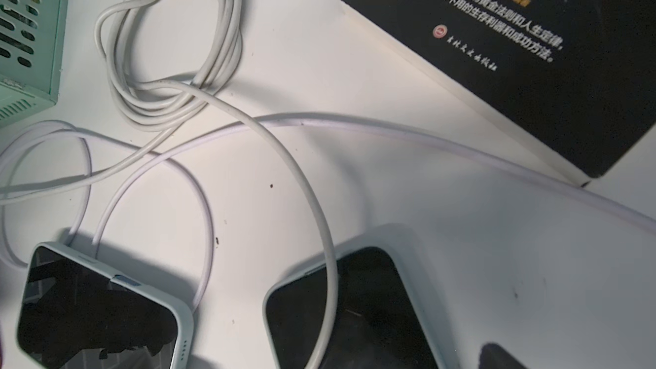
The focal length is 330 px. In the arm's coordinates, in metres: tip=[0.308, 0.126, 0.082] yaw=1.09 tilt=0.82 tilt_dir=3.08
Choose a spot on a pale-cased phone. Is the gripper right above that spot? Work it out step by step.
Pale-cased phone: at (381, 324)
Going straight down, the gripper lands at: (363, 325)
Error right in the image: about 0.008 m
Error up in the image: about 0.001 m
Image right, in the arm's axes = (cos(yaw), sin(yaw)) = (cos(1.09), sin(1.09)) = (0.462, 0.887)
Image up, in the arm's axes = (-sin(yaw), cos(yaw)) = (-0.887, 0.462)
Move = error right * image right + error up * image up = 0.008 * (0.462, 0.887) + 0.001 * (-0.887, 0.462) = (0.003, 0.008) m
New position = tip + move = (0.308, 0.126) + (0.003, 0.008) = (0.311, 0.134) m
Length of the move = sqrt(0.003^2 + 0.008^2) = 0.009 m
Lined up (within 0.02 m)? 0.009 < 0.02, so yes
